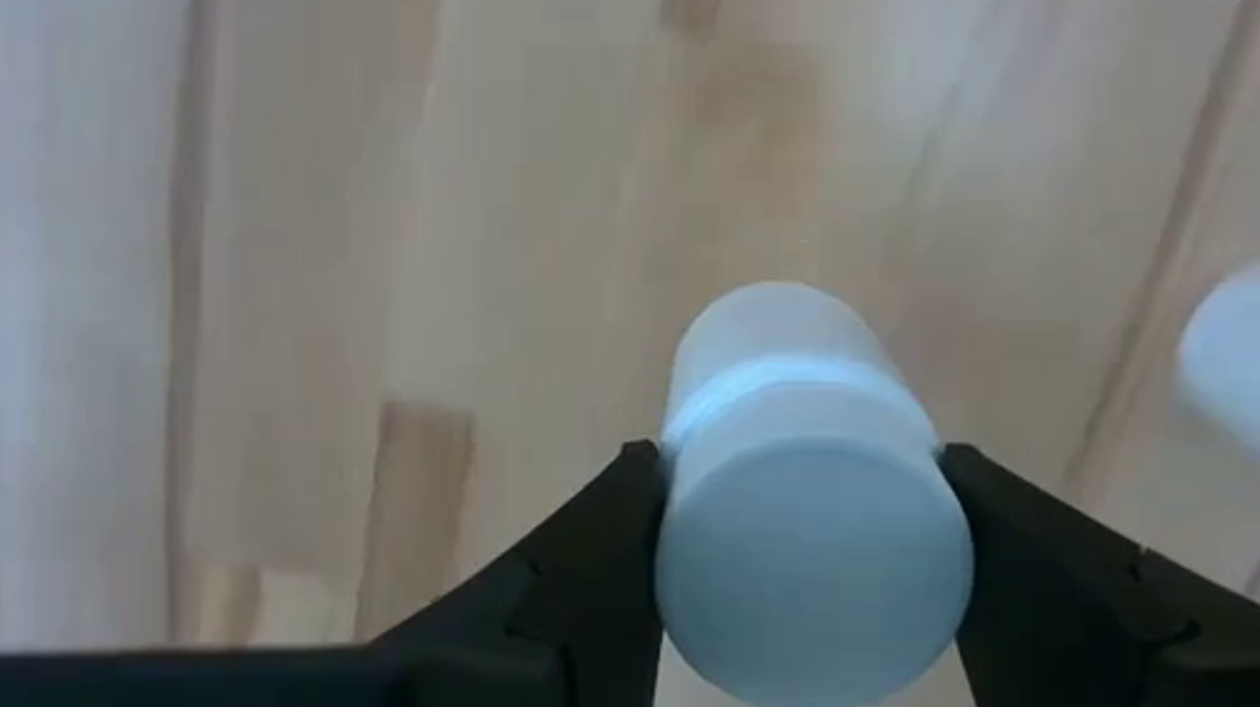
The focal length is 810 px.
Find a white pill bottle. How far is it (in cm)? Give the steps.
Position in the image: (811, 505)
Edges: (668, 492), (958, 504)
Apparent span = √((958 - 668)² + (504 - 492)²) = 290 px
Physical span ≈ 3.2 cm
Depth = focal length · physical span / apparent span = 810 · 3.2 / 290 = 8.9 cm
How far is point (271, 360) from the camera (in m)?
0.190
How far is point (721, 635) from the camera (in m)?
0.090
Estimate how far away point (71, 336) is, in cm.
18.8
